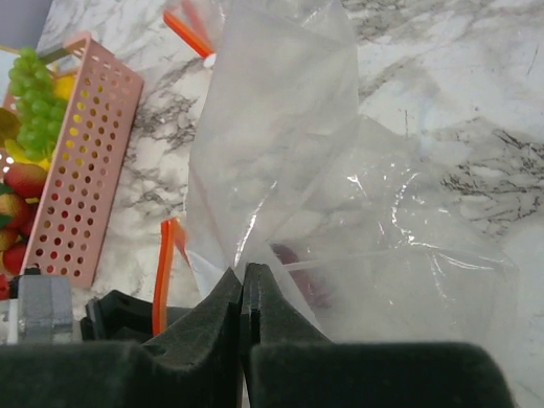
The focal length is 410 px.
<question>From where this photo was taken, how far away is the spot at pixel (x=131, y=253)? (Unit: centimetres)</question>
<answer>Around 44.0 centimetres</answer>
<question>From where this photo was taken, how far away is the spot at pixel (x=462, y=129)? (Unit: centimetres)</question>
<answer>Around 27.3 centimetres</answer>
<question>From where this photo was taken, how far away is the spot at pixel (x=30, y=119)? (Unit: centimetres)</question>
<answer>Around 48.6 centimetres</answer>
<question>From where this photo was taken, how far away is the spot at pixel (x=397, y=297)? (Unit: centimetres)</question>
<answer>Around 26.1 centimetres</answer>
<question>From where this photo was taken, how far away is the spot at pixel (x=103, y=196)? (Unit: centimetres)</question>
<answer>Around 47.5 centimetres</answer>
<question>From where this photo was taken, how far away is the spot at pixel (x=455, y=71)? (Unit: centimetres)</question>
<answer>Around 28.8 centimetres</answer>
